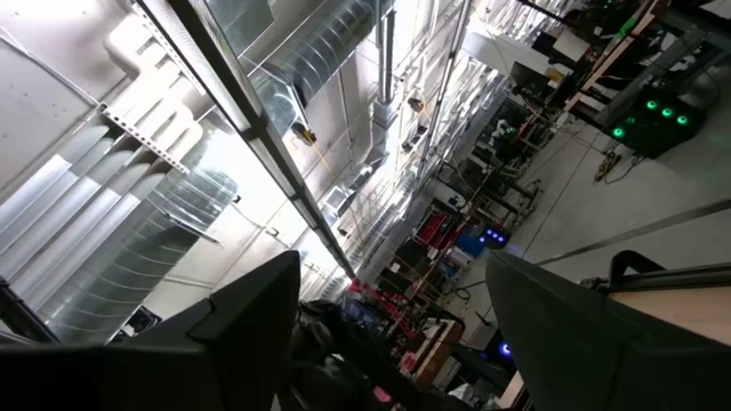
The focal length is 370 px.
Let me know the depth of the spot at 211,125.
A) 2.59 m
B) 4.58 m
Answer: A) 2.59 m
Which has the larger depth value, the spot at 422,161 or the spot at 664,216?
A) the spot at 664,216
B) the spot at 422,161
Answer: B) the spot at 422,161
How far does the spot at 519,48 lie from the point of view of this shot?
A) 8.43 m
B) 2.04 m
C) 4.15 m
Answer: C) 4.15 m
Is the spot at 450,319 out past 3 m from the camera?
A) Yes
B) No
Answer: B) No
